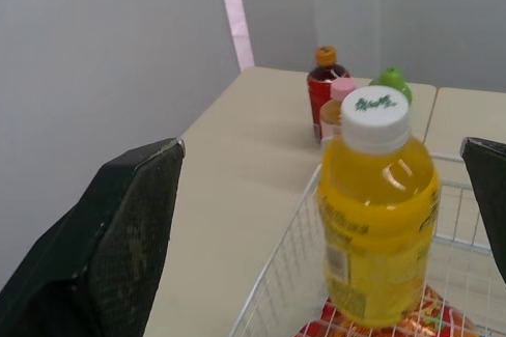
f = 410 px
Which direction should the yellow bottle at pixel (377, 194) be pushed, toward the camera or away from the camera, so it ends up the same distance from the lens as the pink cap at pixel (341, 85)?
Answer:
away from the camera
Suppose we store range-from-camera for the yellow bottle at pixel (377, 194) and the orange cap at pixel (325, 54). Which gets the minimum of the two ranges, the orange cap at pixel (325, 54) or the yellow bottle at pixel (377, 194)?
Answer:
the yellow bottle
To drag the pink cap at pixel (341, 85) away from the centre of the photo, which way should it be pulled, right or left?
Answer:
right
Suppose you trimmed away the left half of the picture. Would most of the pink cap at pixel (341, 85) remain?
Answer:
yes
